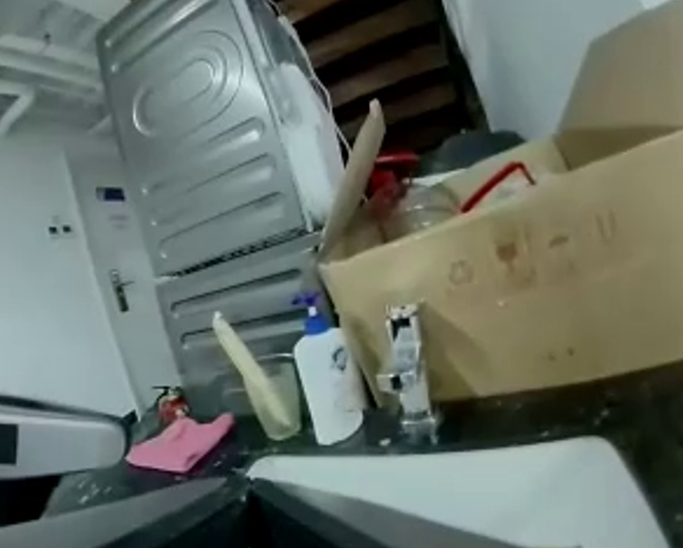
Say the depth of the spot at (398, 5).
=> 165 cm
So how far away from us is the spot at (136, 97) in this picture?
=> 82 cm
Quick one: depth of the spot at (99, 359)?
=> 198 cm
